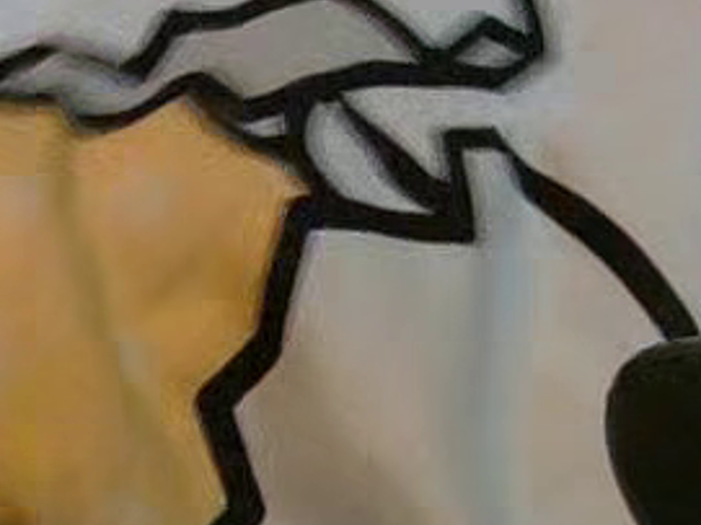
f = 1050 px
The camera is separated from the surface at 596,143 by 19.5 cm.
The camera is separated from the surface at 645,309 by 18.1 cm.
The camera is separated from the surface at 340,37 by 19.7 cm.
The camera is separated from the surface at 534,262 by 18.0 cm.
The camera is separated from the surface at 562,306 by 17.8 cm.
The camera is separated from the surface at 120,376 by 15.5 cm.
